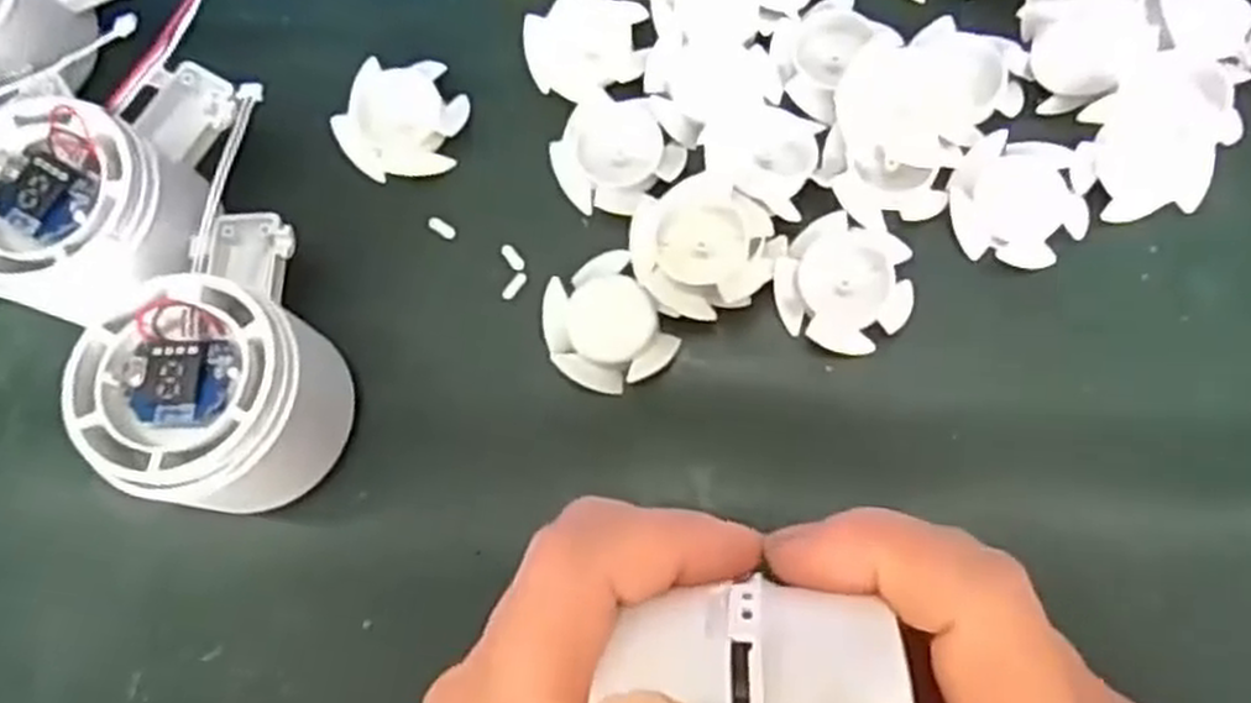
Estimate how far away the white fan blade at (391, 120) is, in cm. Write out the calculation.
Edges: (330, 120), (469, 120)
Physical size ~ 4.5 cm
Size in pixels = 469 - 330 = 139 px
Focal length ~ 950 px
Distance = focal length * physical size / size in pixels = 950 * 4.5 / 139 = 30.8 cm
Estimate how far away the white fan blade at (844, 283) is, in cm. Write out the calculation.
Edges: (843, 211), (844, 356)
Physical size ~ 4.4 cm
Size in pixels = sqrt((844 - 843)**2 + (356 - 211)**2) = 145 px
Distance = focal length * physical size / size in pixels = 950 * 4.4 / 145 = 28.8 cm
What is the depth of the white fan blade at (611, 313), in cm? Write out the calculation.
Edges: (555, 277), (623, 391)
Physical size ~ 4.1 cm
Size in pixels = sqrt((623 - 555)**2 + (391 - 277)**2) = 133 px
Distance = focal length * physical size / size in pixels = 950 * 4.1 / 133 = 29.3 cm
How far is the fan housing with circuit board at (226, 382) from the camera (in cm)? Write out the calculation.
Edges: (226, 214), (228, 514)
Physical size ~ 8.4 cm
Size in pixels = sqrt((228 - 226)**2 + (514 - 214)**2) = 300 px
Distance = focal length * physical size / size in pixels = 950 * 8.4 / 300 = 26.6 cm
